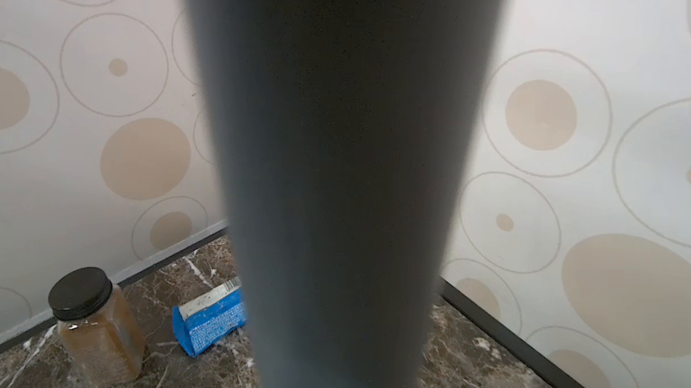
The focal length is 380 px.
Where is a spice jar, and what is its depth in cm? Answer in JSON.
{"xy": [98, 326], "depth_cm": 30.7}
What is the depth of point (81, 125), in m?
0.409
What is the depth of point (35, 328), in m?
0.452
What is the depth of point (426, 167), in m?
0.041
